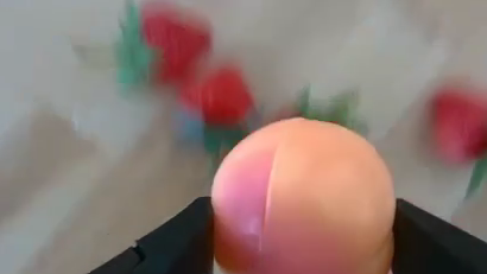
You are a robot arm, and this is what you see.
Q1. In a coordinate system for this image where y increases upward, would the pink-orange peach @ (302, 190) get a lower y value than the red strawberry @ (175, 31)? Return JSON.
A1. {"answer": "yes"}

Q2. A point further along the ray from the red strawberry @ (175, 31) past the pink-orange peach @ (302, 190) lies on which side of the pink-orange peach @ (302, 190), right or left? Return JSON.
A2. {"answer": "right"}

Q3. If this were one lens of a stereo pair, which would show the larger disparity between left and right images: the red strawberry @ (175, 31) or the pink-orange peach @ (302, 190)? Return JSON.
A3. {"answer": "the pink-orange peach"}

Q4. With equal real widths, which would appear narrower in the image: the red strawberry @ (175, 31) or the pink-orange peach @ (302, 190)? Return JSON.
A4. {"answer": "the red strawberry"}

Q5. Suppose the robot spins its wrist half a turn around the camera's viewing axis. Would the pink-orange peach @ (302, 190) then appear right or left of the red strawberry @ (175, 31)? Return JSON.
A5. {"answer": "left"}

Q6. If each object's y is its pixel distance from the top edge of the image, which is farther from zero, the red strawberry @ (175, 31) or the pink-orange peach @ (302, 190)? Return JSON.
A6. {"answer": "the pink-orange peach"}

